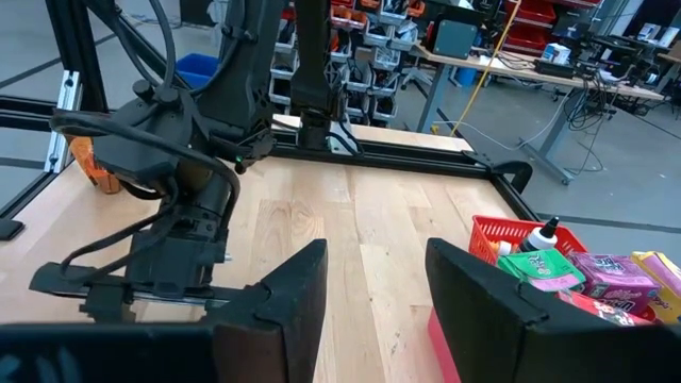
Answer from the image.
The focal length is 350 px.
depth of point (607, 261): 339 millimetres
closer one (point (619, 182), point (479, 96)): point (619, 182)
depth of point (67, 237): 389 millimetres
